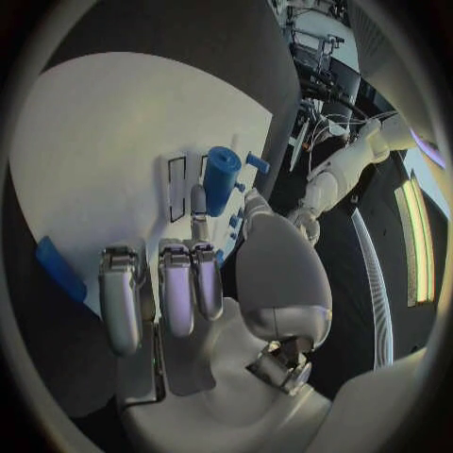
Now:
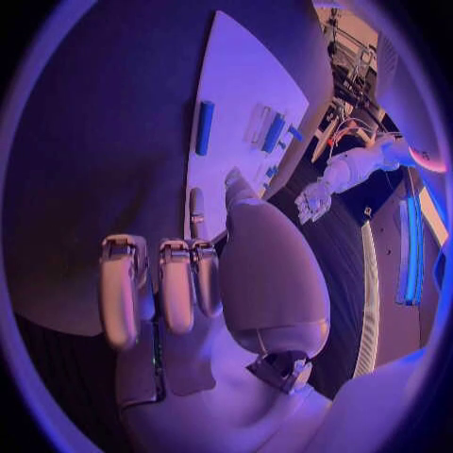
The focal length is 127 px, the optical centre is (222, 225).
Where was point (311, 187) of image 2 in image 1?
[294, 214]
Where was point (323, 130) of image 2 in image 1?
[296, 136]
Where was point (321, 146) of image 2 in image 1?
[297, 153]
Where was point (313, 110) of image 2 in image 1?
[280, 122]
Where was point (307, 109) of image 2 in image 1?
[270, 124]
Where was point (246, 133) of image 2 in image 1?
[161, 214]
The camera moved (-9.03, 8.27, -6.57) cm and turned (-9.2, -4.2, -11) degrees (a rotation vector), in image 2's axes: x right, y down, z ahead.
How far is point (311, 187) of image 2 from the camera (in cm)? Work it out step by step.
In image 1: (294, 214)
Lens distortion: too large to triangulate
Depth by eye ≈ 40.6 cm
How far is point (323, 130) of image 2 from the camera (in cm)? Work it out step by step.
In image 1: (296, 136)
Lens distortion: too large to triangulate
Depth by eye ≈ 111.1 cm
